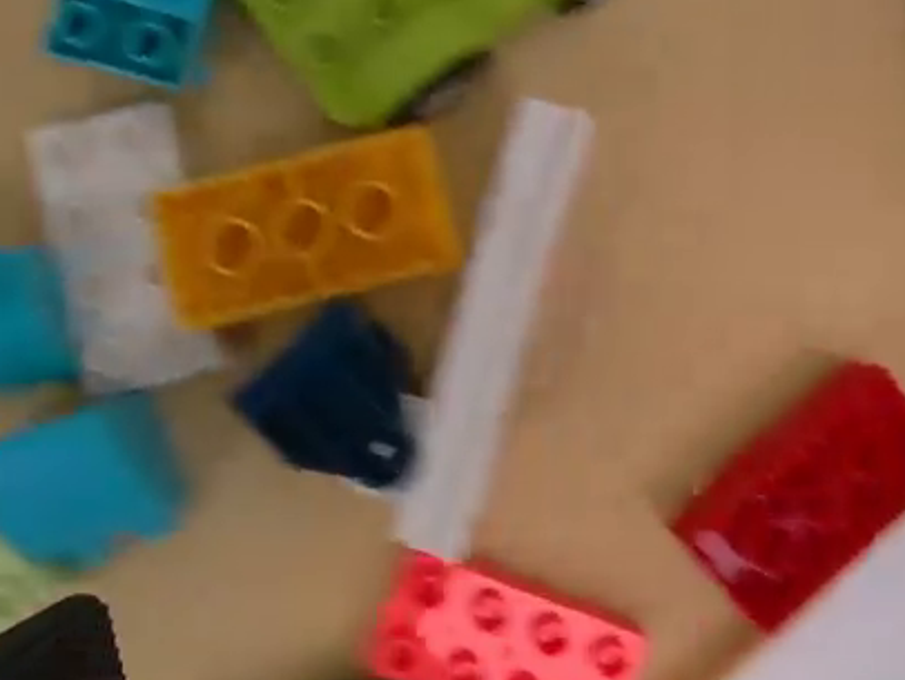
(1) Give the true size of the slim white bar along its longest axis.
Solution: 9.6 cm
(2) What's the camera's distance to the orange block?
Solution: 19.7 cm
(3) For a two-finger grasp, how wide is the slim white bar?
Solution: 1.6 cm
